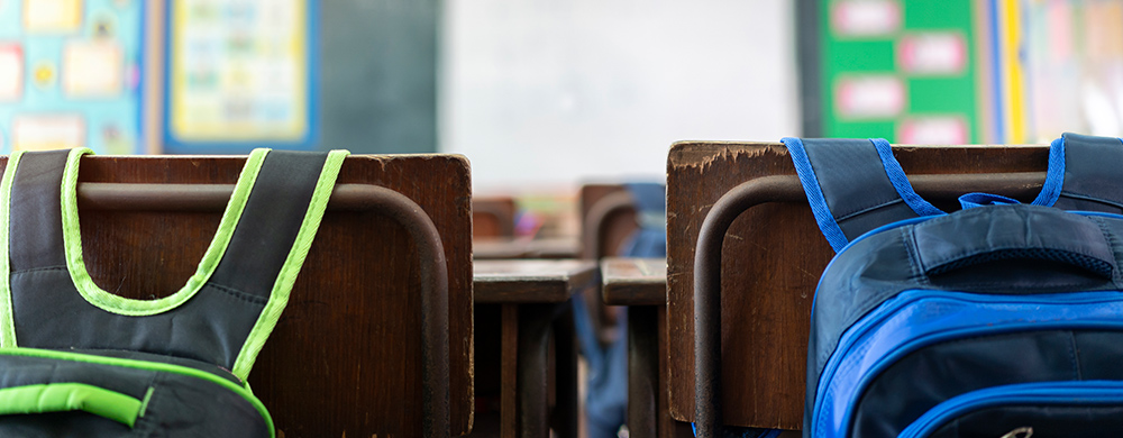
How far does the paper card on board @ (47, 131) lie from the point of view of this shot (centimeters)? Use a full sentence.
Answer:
From the look of it, the paper card on board @ (47, 131) is 337.1 cm from the camera.
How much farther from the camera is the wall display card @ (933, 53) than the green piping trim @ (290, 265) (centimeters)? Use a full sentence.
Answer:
The wall display card @ (933, 53) is more remote from the camera than the green piping trim @ (290, 265) by 260.9 cm.
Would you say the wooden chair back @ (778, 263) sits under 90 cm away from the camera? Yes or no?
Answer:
Yes
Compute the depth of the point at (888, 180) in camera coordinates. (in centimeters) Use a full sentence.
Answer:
Measured from the camera, the point at (888, 180) is 63.9 cm away.
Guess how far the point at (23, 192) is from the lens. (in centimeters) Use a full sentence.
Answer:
From where the picture was taken, the point at (23, 192) is about 63.1 cm away.
